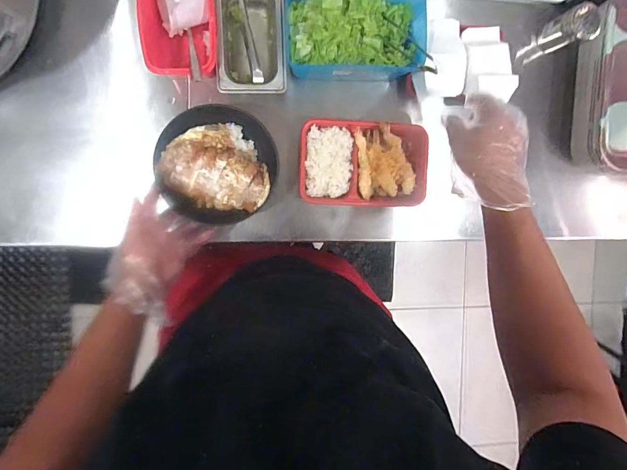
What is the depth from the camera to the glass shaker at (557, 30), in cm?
72.1
